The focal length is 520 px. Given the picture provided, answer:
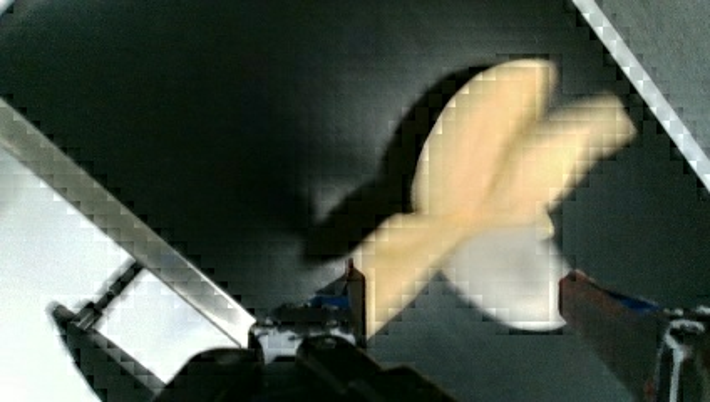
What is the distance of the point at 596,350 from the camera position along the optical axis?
0.502 feet

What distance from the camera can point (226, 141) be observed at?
0.239 m

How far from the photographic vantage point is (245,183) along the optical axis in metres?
0.242

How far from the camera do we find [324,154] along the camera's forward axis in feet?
0.819

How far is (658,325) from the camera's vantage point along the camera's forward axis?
12.4cm

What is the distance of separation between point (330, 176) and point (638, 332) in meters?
0.153

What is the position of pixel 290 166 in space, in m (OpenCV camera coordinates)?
(-0.034, -0.014, 0.246)

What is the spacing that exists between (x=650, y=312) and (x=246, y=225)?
17.0 cm

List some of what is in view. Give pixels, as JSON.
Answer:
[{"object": "pale cream banana", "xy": [493, 183]}]

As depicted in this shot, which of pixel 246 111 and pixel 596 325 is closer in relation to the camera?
pixel 596 325

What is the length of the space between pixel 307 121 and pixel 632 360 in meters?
0.168

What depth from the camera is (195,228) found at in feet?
0.783

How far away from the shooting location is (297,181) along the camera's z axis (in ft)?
0.812

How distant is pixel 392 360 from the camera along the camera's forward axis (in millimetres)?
265

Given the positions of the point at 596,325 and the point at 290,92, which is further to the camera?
the point at 290,92

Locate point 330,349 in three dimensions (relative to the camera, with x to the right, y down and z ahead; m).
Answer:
(-0.006, 0.031, 0.104)

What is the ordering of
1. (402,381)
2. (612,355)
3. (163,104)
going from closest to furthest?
(402,381) → (612,355) → (163,104)
